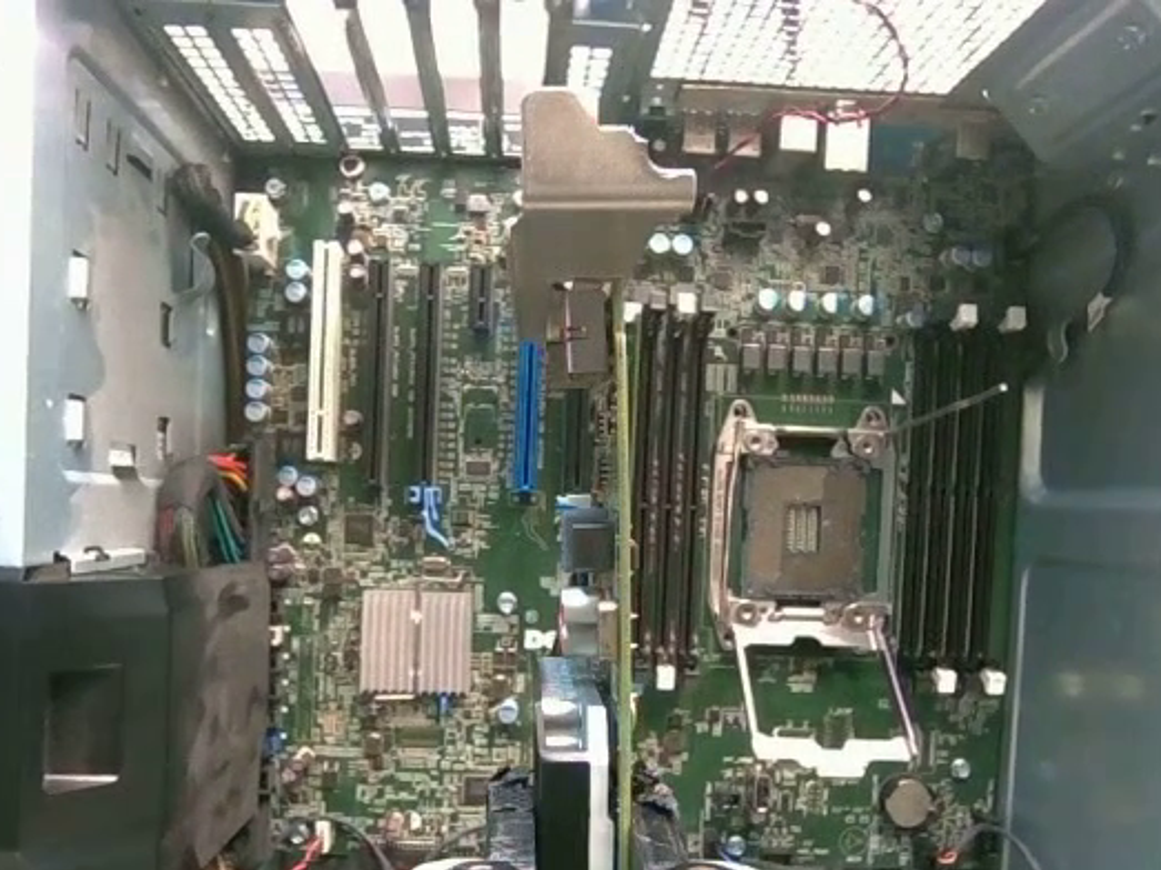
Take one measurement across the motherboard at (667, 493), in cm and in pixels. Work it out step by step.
Physical size ≈ 30.5 cm
Edges: (274, 485), (1011, 500)
Size in the image = √((1011 − 274)² + (500 − 485)²) = 737 px
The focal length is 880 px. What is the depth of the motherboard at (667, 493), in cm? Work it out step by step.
Depth = focal length × physical size ÷ size in the image = 880 × 30.5 ÷ 737 = 36.4 cm
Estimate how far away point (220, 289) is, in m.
0.340
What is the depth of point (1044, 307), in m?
0.349
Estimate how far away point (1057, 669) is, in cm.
33.6
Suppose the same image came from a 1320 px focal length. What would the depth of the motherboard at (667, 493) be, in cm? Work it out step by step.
Depth = focal length × physical size ÷ size in the image = 1320 × 30.5 ÷ 737 = 54.6 cm
